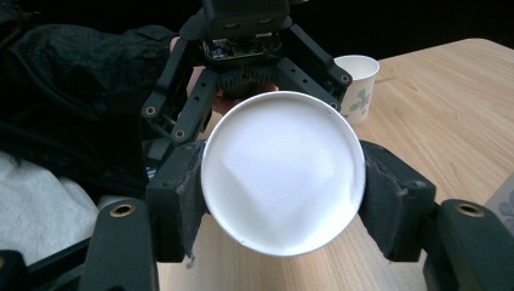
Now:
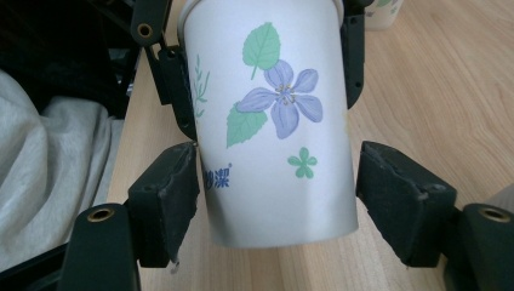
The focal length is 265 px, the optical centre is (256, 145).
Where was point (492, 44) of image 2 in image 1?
[443, 131]
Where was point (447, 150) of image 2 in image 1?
hidden
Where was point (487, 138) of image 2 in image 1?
hidden
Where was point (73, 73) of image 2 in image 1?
[120, 177]
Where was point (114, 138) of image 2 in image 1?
hidden
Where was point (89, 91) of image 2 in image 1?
[131, 190]
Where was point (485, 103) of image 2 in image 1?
[444, 179]
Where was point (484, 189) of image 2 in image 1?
hidden
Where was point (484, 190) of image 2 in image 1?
hidden
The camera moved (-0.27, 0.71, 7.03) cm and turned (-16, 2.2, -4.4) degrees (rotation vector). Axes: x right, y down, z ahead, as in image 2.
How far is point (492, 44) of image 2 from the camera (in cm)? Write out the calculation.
Match in image 1: (443, 131)
Lens distortion: small
Without the rotation = (443, 131) rotated by (16, -2.2, 4.4) degrees = (440, 70)
Parallax in x = 440 - 492 = -52 px
Pixels from centre = 440 - 256 = 184 px
Depth = (focal length * move right - pixels from centre * move ahead) / parallax = (265 * (-0.27) - 184 * 7.03) / (-52) = (-71.55 - 1293.52) / (-52) = -1365.07 / (-52) = 26.3 cm
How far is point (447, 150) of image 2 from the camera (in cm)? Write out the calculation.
Match in image 1: hidden, so can't triangulate
Depth ≈ 20.4 cm
